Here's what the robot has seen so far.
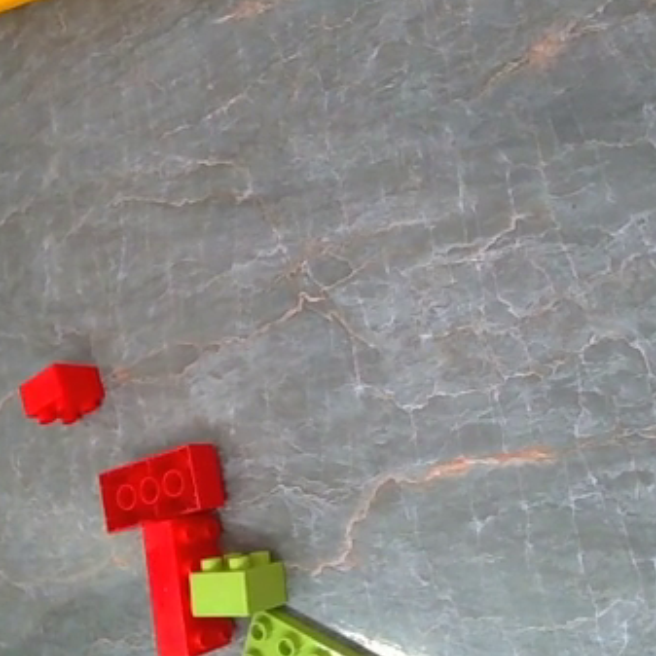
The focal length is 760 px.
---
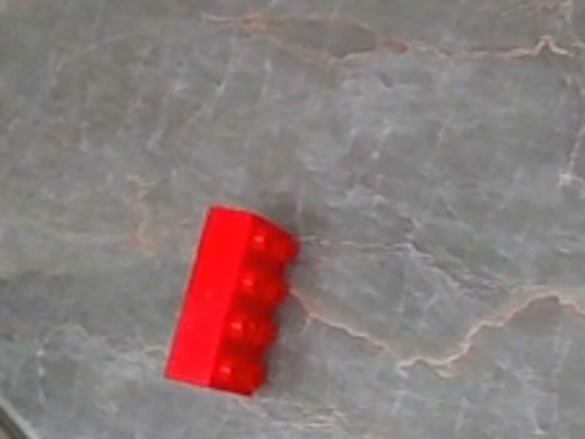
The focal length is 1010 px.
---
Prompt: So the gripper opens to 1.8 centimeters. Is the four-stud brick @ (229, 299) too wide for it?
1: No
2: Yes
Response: 2

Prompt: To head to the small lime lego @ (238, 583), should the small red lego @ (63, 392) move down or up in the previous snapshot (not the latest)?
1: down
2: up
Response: 1

